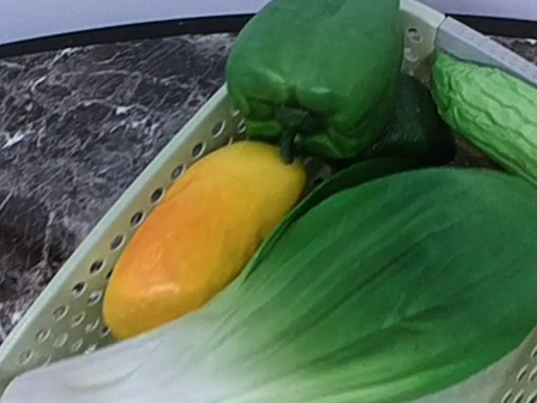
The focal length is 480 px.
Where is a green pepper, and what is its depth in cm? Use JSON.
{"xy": [316, 61], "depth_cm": 18.1}
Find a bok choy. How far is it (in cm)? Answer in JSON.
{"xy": [403, 276], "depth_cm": 16.4}
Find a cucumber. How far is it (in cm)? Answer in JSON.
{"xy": [529, 131], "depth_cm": 18.9}
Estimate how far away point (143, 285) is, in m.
0.201
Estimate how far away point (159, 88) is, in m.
0.337
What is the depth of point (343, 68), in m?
0.179
